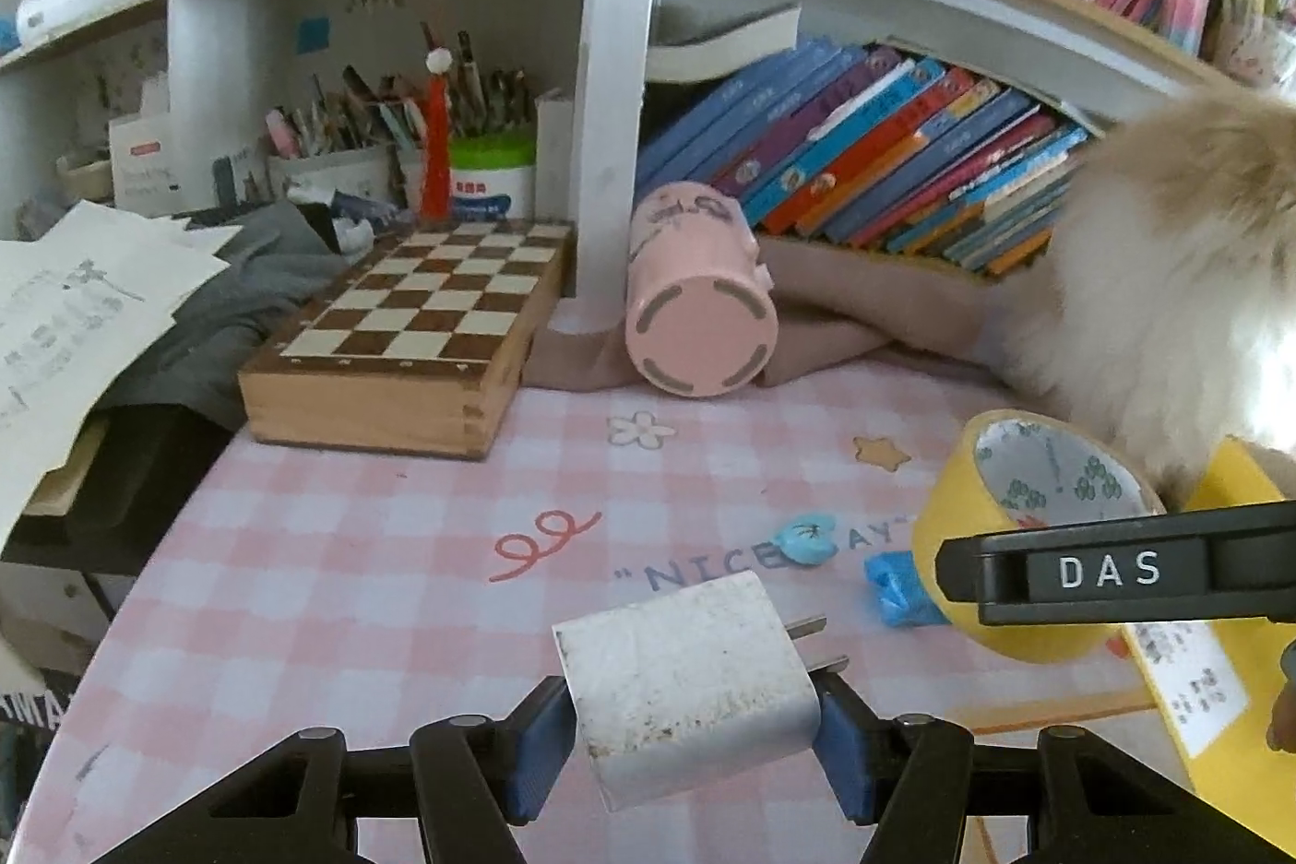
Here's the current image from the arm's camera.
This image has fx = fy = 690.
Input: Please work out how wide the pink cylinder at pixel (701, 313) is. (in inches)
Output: About 3.1 in.
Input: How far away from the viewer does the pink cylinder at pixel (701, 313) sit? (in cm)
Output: About 36.8 cm.
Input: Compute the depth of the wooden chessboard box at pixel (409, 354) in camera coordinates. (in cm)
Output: About 32.5 cm.
